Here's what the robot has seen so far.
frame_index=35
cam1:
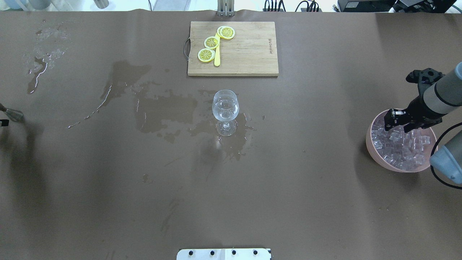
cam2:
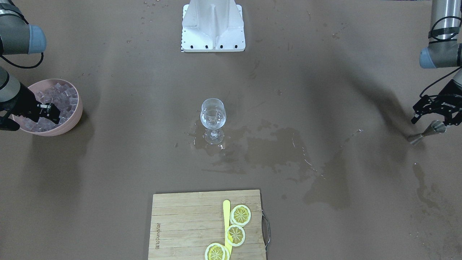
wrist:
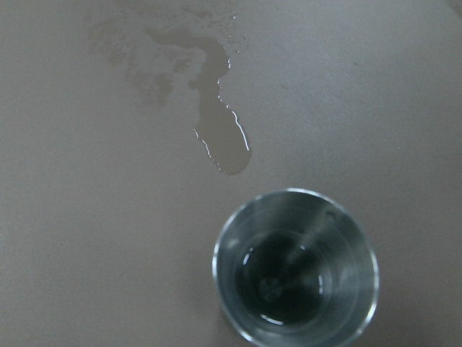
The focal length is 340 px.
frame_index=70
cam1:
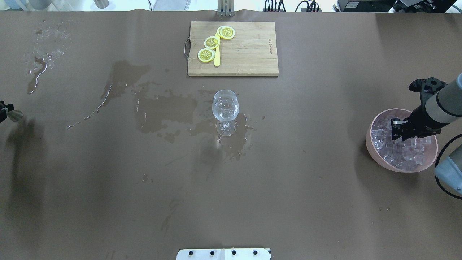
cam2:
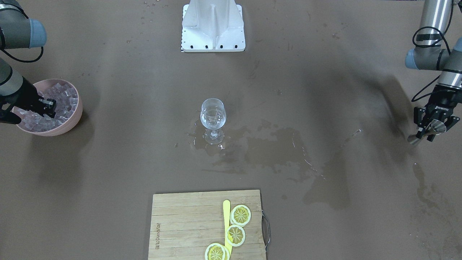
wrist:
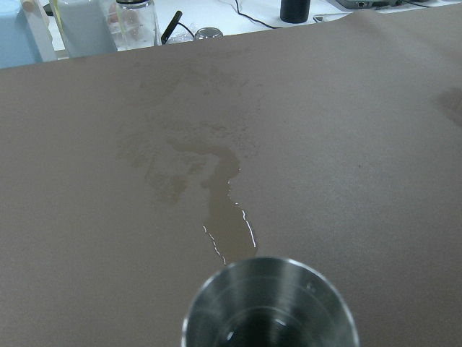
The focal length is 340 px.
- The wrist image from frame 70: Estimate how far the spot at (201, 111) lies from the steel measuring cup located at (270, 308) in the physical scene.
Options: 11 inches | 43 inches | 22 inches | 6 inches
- 11 inches
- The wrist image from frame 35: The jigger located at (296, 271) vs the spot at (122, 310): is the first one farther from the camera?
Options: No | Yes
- No
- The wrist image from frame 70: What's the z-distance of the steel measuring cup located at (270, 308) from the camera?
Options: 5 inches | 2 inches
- 5 inches
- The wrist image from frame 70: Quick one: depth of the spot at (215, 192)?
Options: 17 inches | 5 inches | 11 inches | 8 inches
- 11 inches
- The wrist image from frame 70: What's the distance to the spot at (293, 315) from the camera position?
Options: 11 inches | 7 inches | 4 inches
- 4 inches
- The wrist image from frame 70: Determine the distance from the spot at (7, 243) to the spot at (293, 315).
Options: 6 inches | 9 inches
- 9 inches
